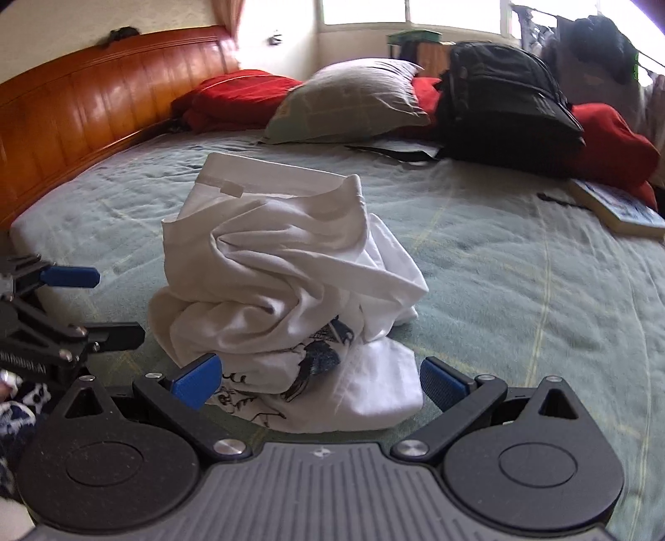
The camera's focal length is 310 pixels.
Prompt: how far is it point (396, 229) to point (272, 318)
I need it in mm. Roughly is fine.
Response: ~244 mm

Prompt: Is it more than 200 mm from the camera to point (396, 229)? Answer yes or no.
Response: Yes

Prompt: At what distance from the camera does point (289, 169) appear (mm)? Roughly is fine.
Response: ~201 mm

